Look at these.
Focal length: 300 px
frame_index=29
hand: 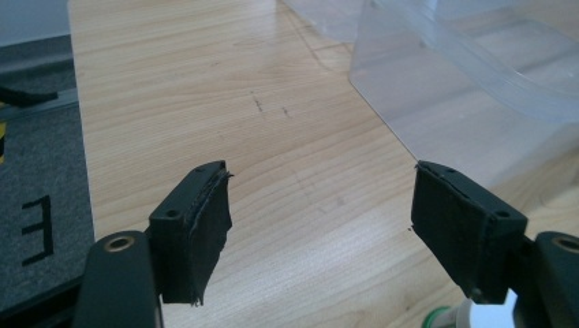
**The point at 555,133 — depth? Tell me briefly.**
Looks like 167 millimetres.

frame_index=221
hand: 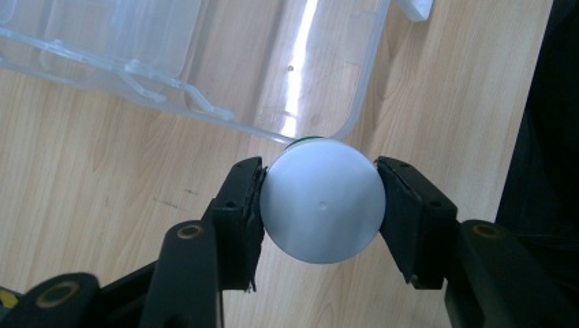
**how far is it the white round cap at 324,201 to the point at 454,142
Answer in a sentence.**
They're about 242 millimetres apart.

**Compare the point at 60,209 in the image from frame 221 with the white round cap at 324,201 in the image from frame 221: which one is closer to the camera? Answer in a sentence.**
That would be the white round cap at 324,201 in the image from frame 221.

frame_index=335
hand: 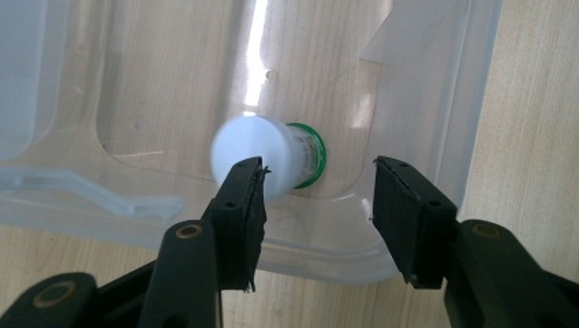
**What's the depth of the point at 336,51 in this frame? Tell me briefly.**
Depth: 184 millimetres.

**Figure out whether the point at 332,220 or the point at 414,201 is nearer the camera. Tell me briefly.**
The point at 414,201, by the look of it.

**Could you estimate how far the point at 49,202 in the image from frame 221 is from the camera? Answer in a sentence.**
The point at 49,202 in the image from frame 221 sits about 335 millimetres away.

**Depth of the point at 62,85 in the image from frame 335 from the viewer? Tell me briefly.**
187 millimetres or so.

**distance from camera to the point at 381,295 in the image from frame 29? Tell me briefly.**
Maybe 185 millimetres.

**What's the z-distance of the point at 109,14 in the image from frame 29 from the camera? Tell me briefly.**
352 millimetres from the camera.

